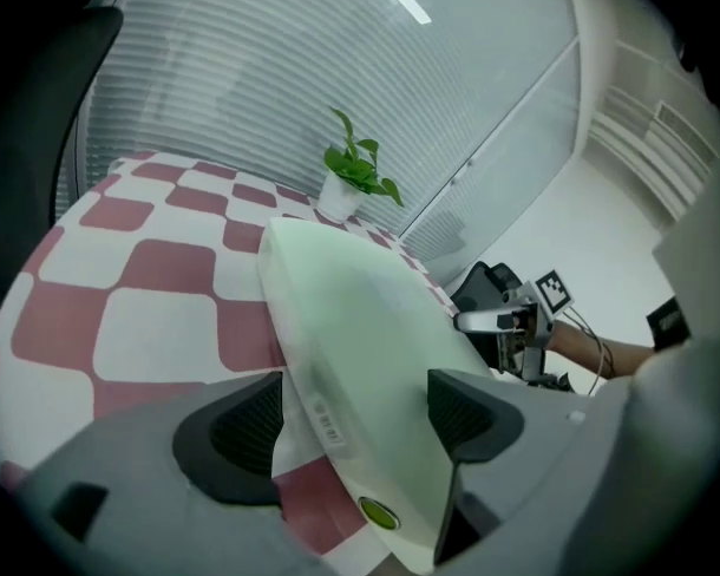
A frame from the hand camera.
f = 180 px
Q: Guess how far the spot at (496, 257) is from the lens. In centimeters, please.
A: 136.8 cm
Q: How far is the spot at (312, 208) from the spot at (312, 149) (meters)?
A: 0.164 m
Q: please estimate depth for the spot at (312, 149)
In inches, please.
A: 14.7 in
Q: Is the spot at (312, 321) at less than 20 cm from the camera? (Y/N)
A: Y
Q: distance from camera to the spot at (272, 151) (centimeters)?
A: 33.6 cm
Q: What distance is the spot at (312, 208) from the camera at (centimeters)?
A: 39.0 cm
